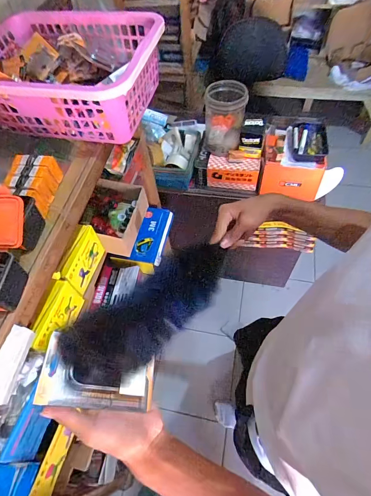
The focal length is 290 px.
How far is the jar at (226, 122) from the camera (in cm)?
101.2
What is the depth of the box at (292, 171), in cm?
103.6
